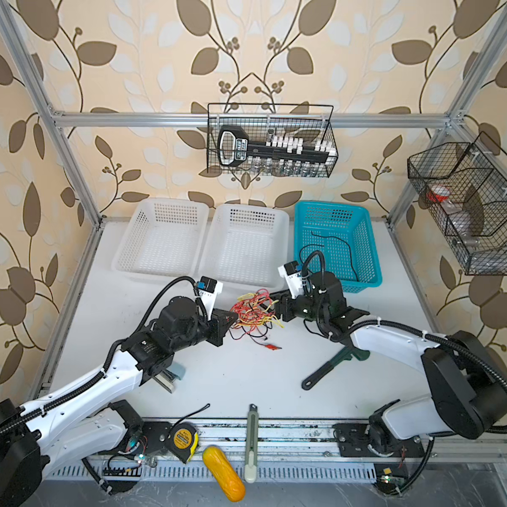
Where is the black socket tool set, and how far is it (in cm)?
(235, 148), 85.5 cm
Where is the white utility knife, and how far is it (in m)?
(252, 416), 0.779 m
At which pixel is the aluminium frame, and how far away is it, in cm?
(184, 447), 71.1 cm
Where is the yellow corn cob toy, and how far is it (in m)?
(222, 470), 0.681 m
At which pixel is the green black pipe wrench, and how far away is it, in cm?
(306, 382), 83.2 cm
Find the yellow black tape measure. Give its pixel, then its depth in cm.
(182, 439), 72.4 cm
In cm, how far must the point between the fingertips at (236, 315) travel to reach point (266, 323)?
7.6
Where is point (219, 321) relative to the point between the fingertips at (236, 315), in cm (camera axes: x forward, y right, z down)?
-10.4, -4.2, -1.0
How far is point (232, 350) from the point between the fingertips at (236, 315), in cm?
18.7
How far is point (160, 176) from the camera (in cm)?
110.2
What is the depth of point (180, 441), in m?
0.720
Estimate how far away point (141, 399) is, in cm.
83.3
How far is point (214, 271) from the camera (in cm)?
106.5
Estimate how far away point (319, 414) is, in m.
0.794
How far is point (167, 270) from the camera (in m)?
1.077
